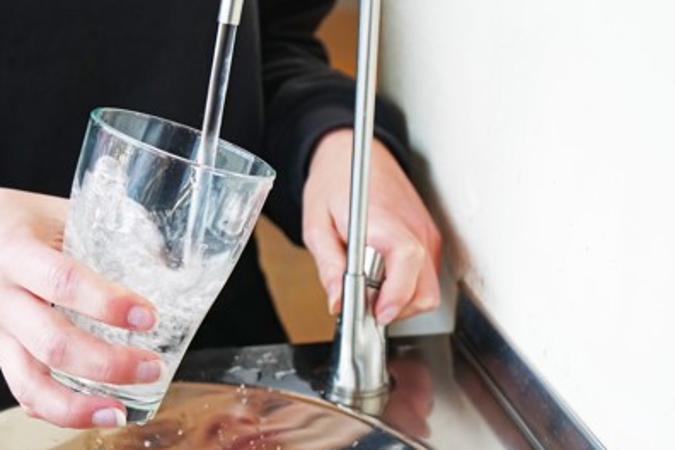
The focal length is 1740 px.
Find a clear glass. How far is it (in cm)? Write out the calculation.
Position in the image: (159, 232)
Opposite edges: (138, 420), (169, 123)
Apparent size = sqrt((169 - 138)^2 + (420 - 123)^2) = 299 px
Physical size ≈ 12.5 cm
Depth = focal length * physical size / apparent size = 1740 * 12.5 / 299 = 72.7 cm
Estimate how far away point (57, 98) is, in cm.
93.7
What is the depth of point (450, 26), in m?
0.89
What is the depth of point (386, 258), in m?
0.87
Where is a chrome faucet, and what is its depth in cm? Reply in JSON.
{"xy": [362, 259], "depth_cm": 84.4}
